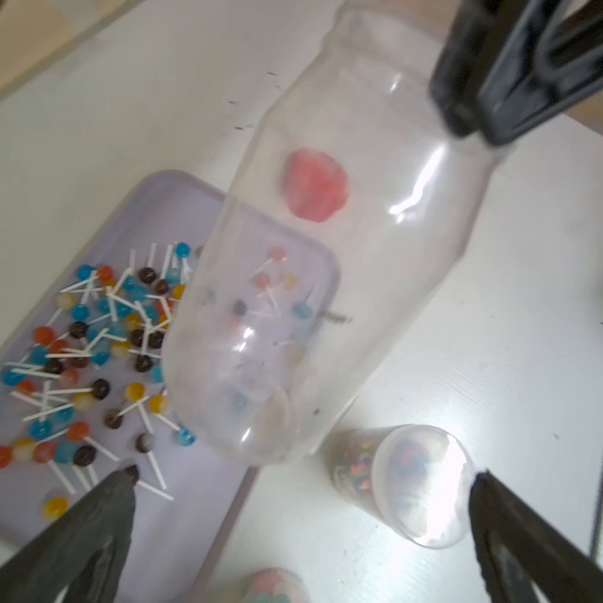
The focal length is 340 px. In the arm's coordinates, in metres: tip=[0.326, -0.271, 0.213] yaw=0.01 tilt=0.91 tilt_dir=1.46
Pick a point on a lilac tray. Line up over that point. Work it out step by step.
Lilac tray: at (170, 210)
Where the gripper would land: (266, 475)
Offset right in the image ≈ -0.108 m
Offset up in the image ≈ 0.229 m
Image right, in the arm's axes = (cos(yaw), sin(yaw)) = (cos(0.01), sin(0.01)) = (1.000, 0.010)
Image up, in the arm's axes = (-sin(yaw), cos(yaw)) = (-0.010, 1.000)
Move = offset right × image right + offset up × image up = -0.108 × (1.000, 0.010) + 0.229 × (-0.010, 1.000) = (-0.110, 0.228) m
Target = tip + move = (0.326, -0.271) + (-0.110, 0.228) = (0.216, -0.043) m
Distance to move = √((-0.110)² + 0.228²) = 0.253 m
Lined up to begin with (within 0.02 m)? 0.253 ≥ 0.02, so no
